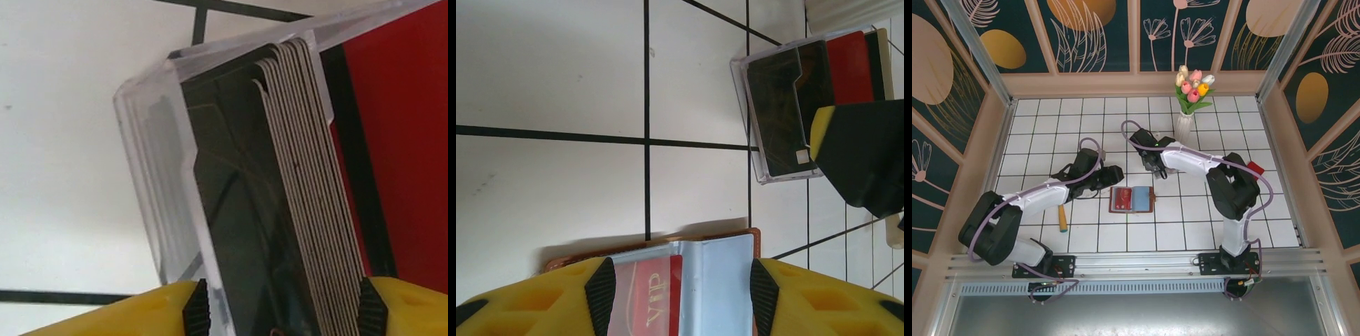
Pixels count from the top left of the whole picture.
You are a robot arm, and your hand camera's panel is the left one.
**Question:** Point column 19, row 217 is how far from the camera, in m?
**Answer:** 0.144 meters

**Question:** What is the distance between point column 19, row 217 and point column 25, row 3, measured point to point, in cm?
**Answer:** 6.7 centimeters

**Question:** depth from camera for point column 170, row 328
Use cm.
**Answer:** 7.4 centimeters

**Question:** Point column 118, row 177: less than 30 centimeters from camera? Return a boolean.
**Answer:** true

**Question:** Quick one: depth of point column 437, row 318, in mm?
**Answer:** 70 millimeters

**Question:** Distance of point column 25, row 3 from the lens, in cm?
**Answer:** 14.1 centimeters

